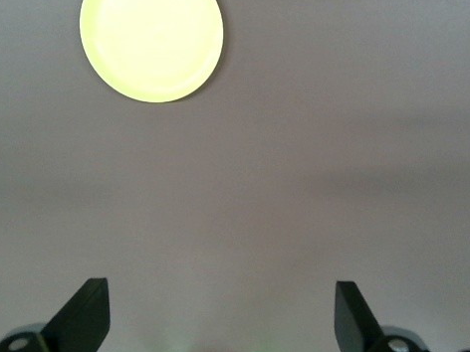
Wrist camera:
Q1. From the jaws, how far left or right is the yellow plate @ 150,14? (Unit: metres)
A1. left by 0.118 m

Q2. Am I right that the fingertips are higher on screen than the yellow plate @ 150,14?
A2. no

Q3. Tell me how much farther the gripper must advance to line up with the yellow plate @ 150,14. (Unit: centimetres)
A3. 36.6 cm

